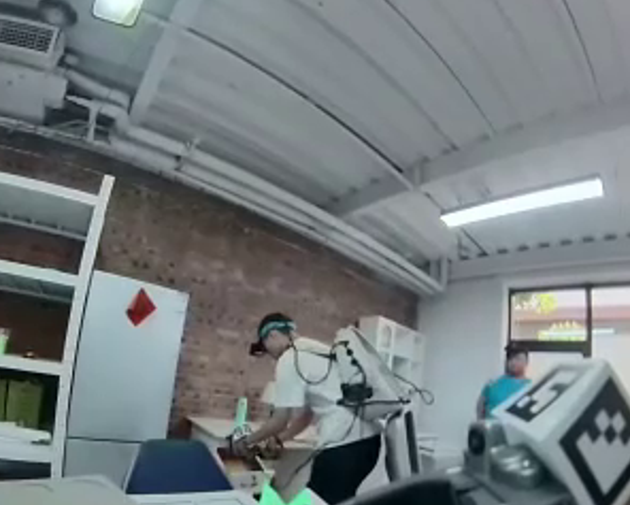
What depth does the camera see pixel (164,307) at in centimetres? Format: JSON
=> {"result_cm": 155}
What depth does the camera see pixel (9,107) at in centimetres? Format: JSON
=> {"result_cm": 158}
What depth does the camera see pixel (296,145) at in centimetres? Format: JSON
=> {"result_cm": 263}
